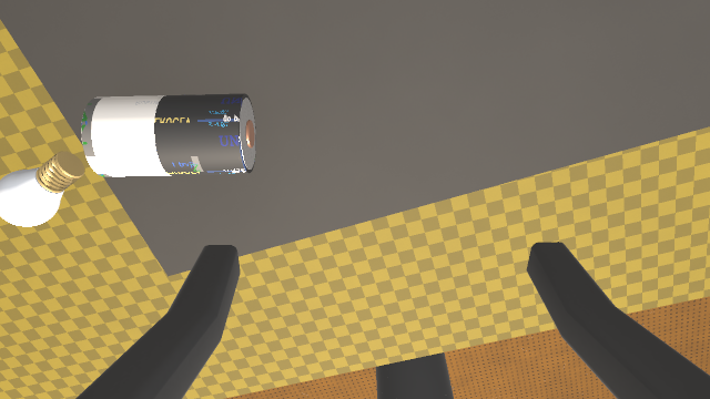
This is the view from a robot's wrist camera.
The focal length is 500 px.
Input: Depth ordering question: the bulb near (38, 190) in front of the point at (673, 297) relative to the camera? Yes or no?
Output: Yes.
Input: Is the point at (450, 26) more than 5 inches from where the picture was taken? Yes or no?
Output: Yes.
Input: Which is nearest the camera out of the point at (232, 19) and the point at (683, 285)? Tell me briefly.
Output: The closer one is the point at (232, 19).
